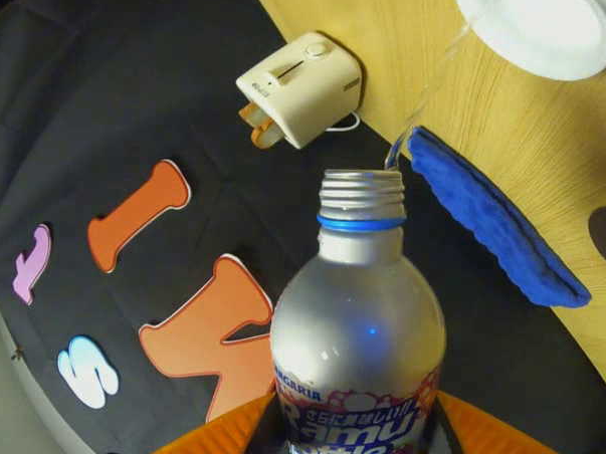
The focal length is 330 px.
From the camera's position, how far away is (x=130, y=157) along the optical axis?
57.9cm

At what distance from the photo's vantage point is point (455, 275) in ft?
1.644

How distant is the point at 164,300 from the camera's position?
61.1 centimetres

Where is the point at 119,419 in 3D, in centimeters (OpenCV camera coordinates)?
(-53.0, 55.3, 61.6)

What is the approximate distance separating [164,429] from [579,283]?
904mm

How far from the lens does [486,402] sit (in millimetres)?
421

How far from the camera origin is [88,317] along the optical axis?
0.642 m

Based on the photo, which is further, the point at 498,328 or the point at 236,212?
the point at 236,212

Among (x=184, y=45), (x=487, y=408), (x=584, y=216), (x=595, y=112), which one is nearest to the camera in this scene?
(x=595, y=112)

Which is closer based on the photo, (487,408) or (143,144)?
(487,408)

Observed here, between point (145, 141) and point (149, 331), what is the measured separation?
1.458 feet

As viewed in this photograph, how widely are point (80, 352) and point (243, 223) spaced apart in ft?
2.036

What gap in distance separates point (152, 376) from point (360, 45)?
0.817 m

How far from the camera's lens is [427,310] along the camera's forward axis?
0.302 feet

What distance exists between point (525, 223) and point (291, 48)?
1.433 feet

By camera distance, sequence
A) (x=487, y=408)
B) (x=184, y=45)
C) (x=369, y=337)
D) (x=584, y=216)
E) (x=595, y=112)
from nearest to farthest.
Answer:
(x=369, y=337), (x=595, y=112), (x=584, y=216), (x=487, y=408), (x=184, y=45)

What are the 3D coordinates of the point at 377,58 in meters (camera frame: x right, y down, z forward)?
(0.088, -0.259, 0.368)

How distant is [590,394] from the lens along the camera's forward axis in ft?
1.177

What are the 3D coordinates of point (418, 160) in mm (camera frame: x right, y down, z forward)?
(173, -121, 462)

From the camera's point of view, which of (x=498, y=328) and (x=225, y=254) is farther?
(x=225, y=254)

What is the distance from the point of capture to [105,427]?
2.034ft

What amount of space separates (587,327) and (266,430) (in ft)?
1.823

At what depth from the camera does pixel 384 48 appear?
1.094ft
